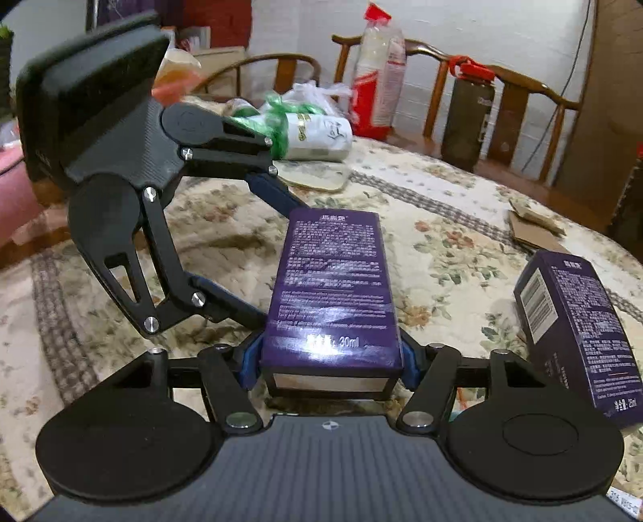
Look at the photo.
If a robot told to pick up whichever of the flat pouch or the dark bottle at <466, 116> is on the left grabbed the wrong one, which did it grab? the dark bottle
Which border of the image, right or left, is farther from the dark bottle at <466, 116>? left
